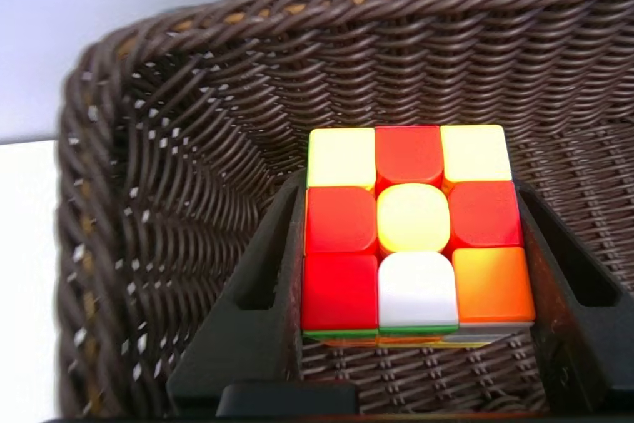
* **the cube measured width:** 0.8 in
